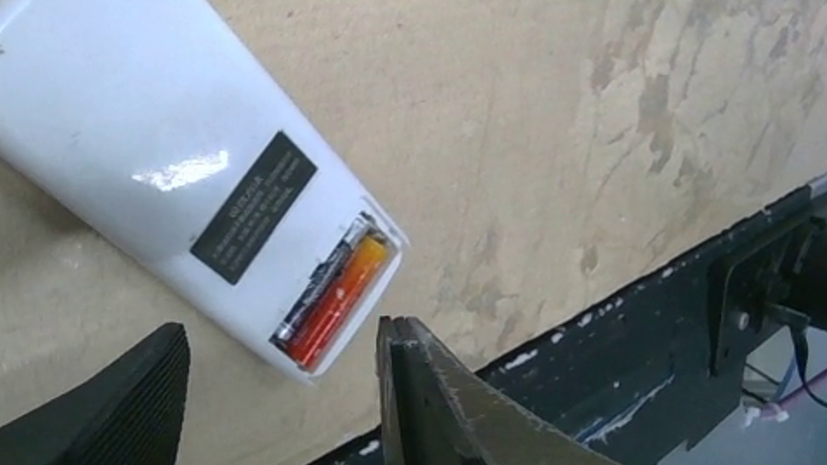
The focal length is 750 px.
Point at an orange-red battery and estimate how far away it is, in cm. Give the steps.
Position in the image: (333, 307)
Endpoints: (296, 360), (381, 242)
Size in pixels = √((381 - 296)² + (360 - 242)²) = 145 px
Actual size ≈ 4.2 cm
Depth = focal length · actual size / size in pixels = 750 · 4.2 / 145 = 21.7 cm
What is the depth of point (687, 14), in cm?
32.8
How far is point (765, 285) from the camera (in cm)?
41.9
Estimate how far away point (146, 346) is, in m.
0.124
